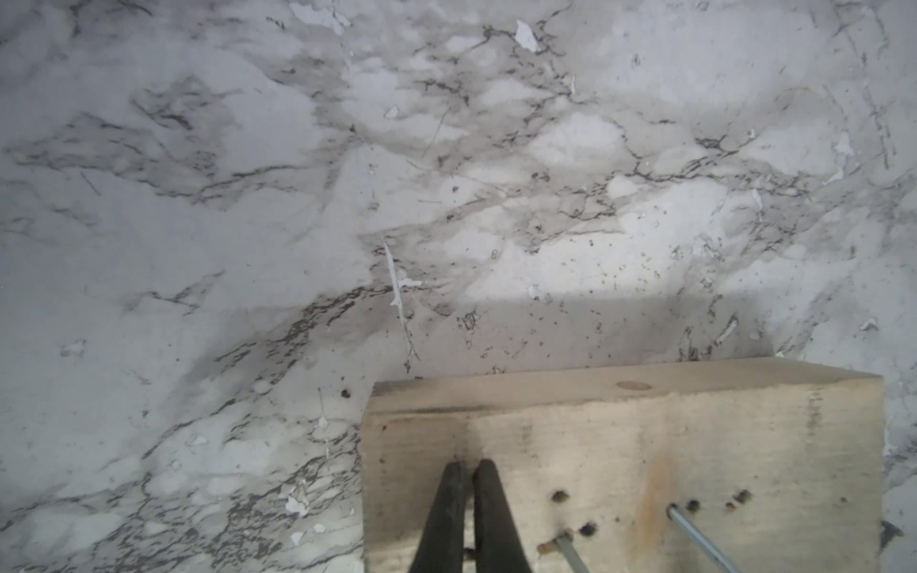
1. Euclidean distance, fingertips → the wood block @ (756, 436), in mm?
98mm
